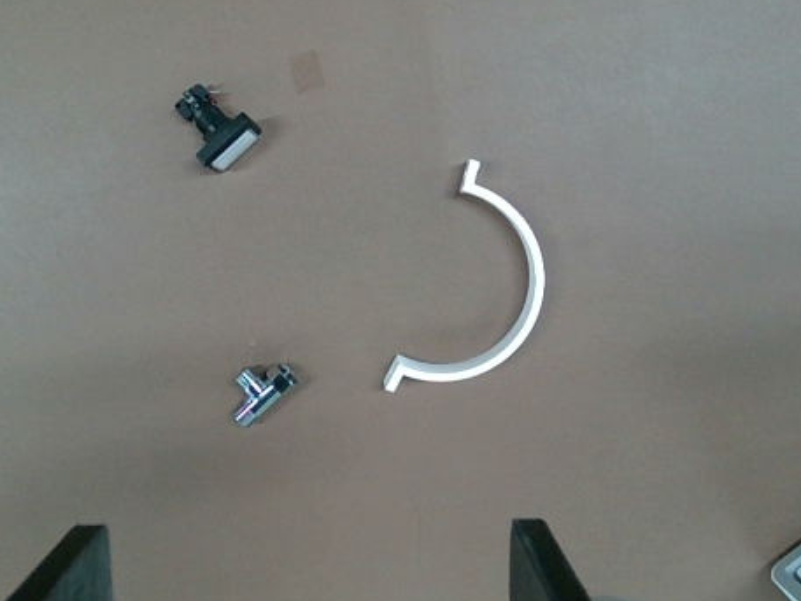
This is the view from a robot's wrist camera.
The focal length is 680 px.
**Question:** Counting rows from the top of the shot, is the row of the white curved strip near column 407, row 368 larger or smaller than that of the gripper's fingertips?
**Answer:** smaller

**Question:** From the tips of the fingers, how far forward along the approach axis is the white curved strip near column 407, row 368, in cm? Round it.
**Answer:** 38 centimeters

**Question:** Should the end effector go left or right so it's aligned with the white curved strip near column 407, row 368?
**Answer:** right

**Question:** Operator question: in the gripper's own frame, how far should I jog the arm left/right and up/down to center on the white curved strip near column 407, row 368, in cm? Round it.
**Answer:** 5 centimeters to the right, 4 centimeters down

